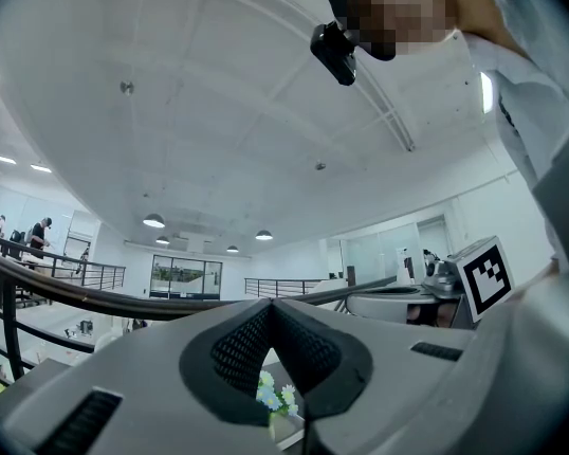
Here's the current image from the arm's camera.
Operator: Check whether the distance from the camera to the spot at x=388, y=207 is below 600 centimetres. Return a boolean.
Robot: true
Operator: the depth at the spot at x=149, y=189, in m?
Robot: The camera is 3.841 metres from the spot at x=149, y=189.
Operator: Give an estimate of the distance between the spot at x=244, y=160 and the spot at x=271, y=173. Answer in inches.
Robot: About 30.4 inches apart.
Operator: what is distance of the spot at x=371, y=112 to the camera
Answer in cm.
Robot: It's 220.0 centimetres away.
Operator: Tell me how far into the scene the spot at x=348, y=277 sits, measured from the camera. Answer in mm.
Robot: Estimated at 3722 millimetres.
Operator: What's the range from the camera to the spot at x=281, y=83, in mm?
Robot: 1809 millimetres, roughly.
